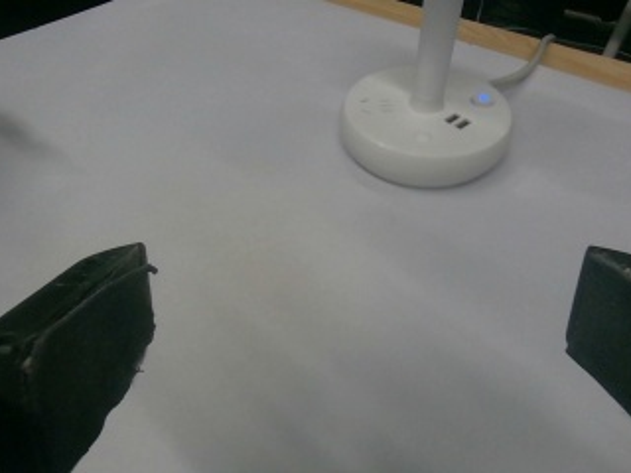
**Question:** Depth order question: does point (225, 448) come after point (113, 324) going away from the camera?
**Answer:** yes

**Question:** Point (519, 190) is how far from the camera in millimetres?
**Answer:** 281

**Question:** camera to point (265, 196) distance pls
Give it in millimetres.
**Answer:** 284

